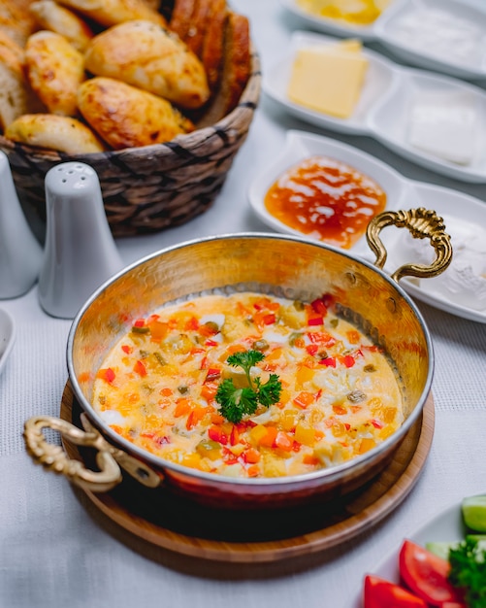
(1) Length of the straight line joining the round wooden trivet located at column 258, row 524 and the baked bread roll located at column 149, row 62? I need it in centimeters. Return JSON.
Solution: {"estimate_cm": 31.0}
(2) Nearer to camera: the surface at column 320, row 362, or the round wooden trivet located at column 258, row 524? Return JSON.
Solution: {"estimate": "round wooden trivet located at column 258, row 524"}
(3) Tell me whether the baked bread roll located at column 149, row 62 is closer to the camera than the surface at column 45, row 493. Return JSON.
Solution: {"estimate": false}
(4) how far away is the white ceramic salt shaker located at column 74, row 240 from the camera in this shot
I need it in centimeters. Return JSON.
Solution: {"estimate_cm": 61.7}
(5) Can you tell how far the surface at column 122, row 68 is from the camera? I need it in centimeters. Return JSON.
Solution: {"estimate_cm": 66.6}
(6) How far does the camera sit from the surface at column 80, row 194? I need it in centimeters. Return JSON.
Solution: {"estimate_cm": 59.8}
